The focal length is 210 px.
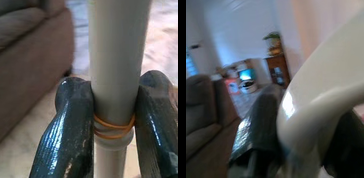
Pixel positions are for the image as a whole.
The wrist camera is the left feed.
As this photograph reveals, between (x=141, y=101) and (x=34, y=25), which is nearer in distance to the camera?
(x=141, y=101)

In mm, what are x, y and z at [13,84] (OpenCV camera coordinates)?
(-326, -20, 917)

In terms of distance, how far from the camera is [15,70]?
2.970ft

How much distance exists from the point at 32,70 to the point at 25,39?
15.1cm

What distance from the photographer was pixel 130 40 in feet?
0.22

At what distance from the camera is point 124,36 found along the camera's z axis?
2.60 inches

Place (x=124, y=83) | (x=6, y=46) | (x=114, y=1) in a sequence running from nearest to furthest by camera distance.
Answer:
1. (x=114, y=1)
2. (x=124, y=83)
3. (x=6, y=46)

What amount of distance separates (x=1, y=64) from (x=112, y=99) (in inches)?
33.89

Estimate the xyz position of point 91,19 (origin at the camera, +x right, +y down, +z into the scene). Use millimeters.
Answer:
(1, -23, 67)

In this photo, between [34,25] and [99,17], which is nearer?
[99,17]

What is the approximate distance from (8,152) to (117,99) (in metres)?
1.05

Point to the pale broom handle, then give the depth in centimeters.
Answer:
(112,51), 7.0 centimeters

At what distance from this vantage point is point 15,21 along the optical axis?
88.3cm

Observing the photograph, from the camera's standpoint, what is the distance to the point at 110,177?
0.419ft

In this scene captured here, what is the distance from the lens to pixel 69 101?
0.08 meters

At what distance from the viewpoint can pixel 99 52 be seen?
7.2cm

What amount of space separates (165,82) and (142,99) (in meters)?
0.02

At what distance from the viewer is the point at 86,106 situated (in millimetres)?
77
